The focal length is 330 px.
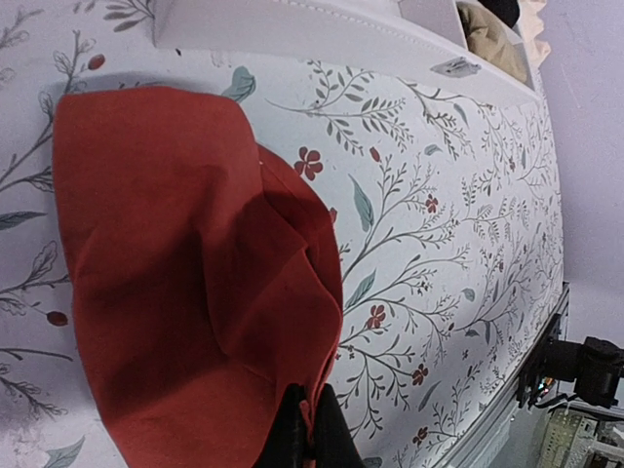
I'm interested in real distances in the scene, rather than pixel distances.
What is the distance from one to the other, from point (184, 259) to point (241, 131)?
0.178 ft

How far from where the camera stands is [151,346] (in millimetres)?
112

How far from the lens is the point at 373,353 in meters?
0.186

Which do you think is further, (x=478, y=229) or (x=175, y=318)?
(x=478, y=229)

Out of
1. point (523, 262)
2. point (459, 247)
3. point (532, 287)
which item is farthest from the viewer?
point (532, 287)

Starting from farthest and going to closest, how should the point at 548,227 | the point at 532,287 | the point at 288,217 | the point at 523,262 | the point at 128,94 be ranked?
the point at 548,227 > the point at 532,287 > the point at 523,262 > the point at 288,217 > the point at 128,94

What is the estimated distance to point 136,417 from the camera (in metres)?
0.104

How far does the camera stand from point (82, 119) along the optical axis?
0.094 metres

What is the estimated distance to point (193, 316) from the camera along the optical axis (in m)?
0.122

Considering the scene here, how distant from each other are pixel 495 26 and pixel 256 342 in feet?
0.853

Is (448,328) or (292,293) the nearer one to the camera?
(292,293)

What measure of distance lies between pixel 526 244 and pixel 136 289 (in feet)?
1.326

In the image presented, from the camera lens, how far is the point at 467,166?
25.1 cm

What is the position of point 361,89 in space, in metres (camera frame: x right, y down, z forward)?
(0.030, -0.081, 0.180)

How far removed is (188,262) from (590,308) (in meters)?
0.732

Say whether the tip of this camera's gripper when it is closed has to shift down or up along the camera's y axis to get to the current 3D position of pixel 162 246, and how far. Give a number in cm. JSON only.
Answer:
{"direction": "up", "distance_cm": 4.5}

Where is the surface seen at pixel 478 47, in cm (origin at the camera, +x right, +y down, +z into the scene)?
(11.7, -12.6, 18.6)

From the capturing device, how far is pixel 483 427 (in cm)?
29.8

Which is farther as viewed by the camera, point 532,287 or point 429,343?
point 532,287

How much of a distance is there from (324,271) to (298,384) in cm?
6.0

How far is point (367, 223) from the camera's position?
0.181m

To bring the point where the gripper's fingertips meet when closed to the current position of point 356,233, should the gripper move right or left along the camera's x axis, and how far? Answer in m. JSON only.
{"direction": "right", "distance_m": 0.025}

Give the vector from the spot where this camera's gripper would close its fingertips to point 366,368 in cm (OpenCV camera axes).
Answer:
(3.3, 3.0, 8.9)

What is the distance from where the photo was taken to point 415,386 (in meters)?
0.213

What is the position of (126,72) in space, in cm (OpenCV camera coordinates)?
(-7.2, -6.2, 10.8)

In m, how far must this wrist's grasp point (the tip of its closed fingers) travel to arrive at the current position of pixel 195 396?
0.056

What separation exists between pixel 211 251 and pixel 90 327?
55mm
